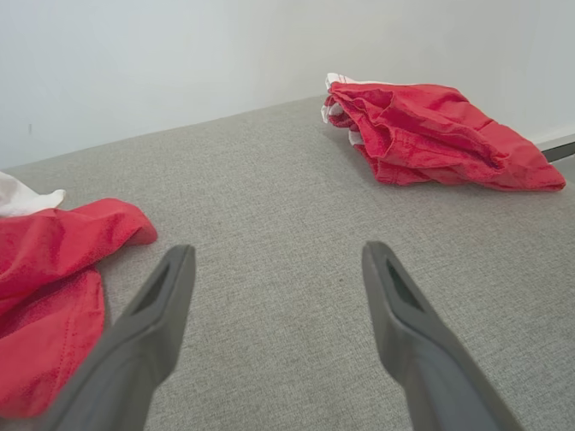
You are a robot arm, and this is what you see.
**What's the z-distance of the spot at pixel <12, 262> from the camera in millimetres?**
approx. 233 mm

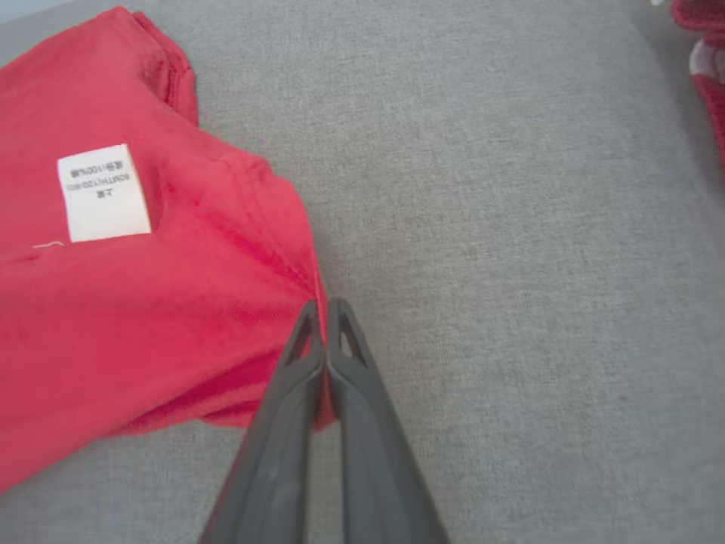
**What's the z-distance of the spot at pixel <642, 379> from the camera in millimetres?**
approx. 149 mm

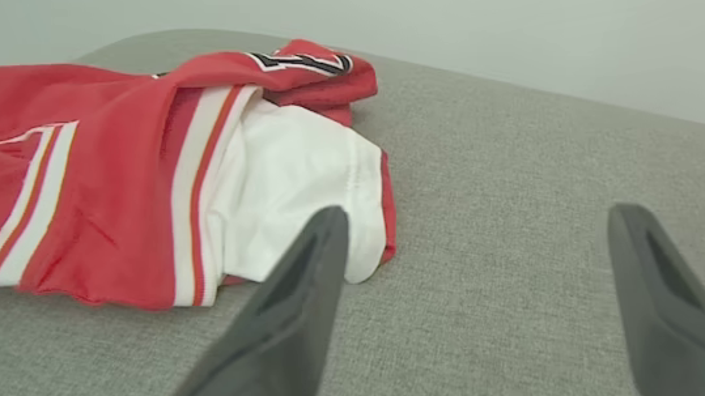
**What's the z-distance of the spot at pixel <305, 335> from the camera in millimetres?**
approx. 86 mm

